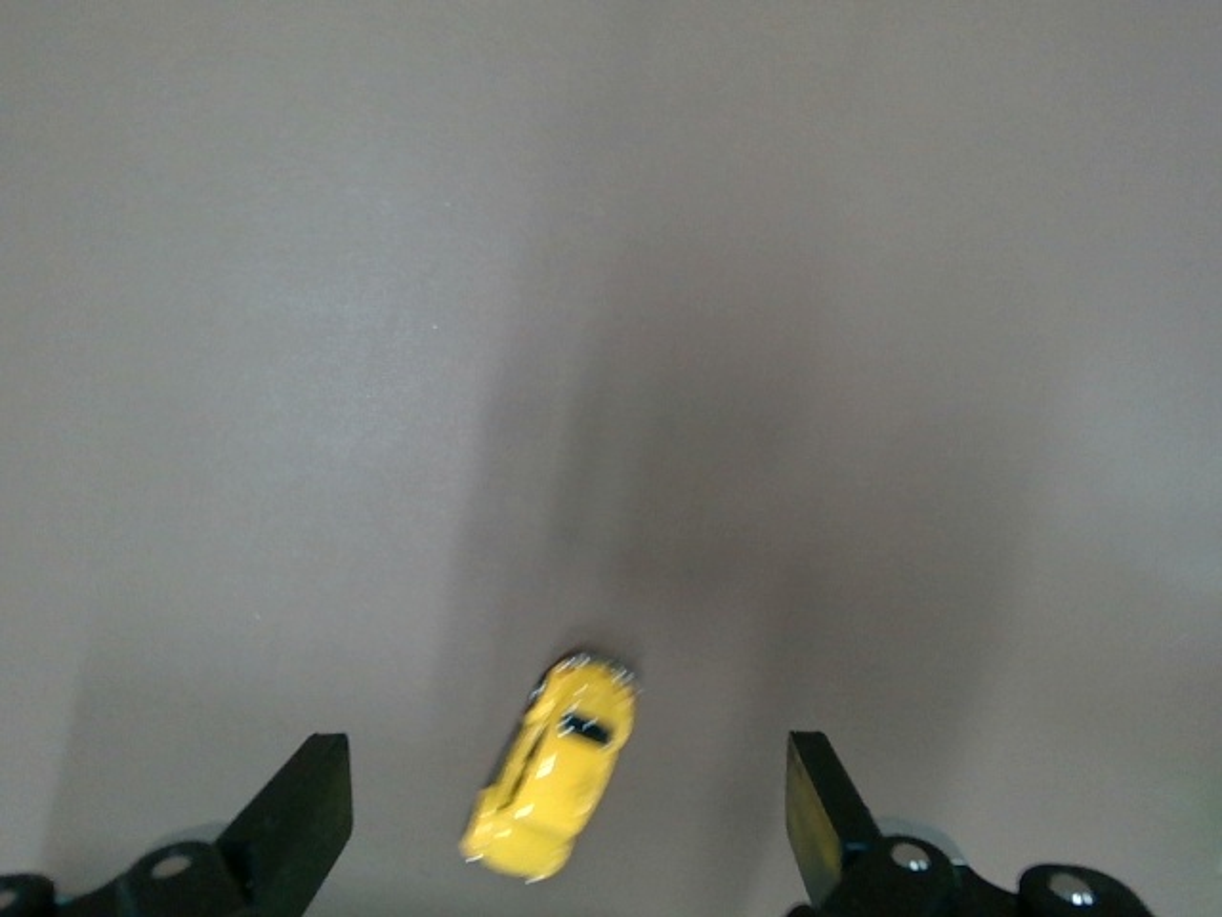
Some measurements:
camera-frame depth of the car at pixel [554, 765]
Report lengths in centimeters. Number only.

32.1

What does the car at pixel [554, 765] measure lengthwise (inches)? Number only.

4.2

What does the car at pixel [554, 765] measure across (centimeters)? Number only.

4.8

